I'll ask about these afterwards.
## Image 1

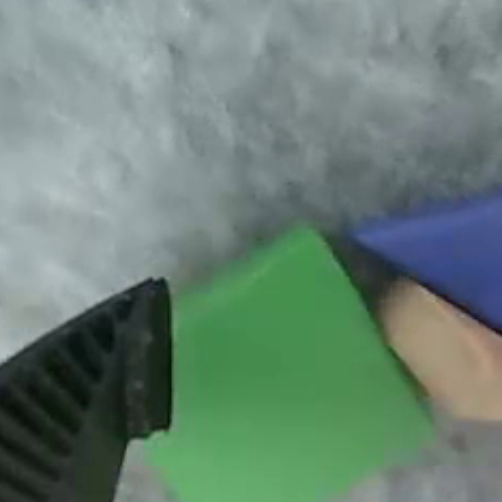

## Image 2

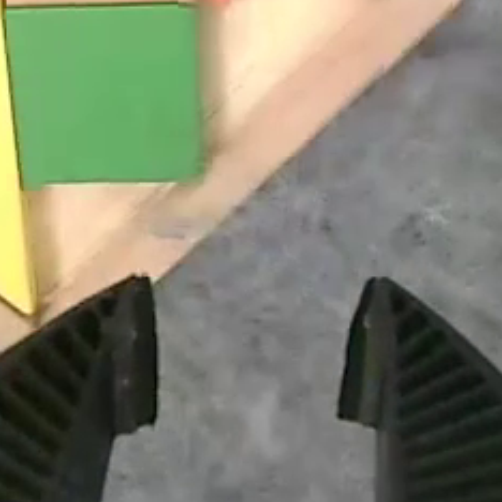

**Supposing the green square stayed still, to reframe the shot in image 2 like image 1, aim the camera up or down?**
up

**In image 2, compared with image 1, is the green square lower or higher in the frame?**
higher

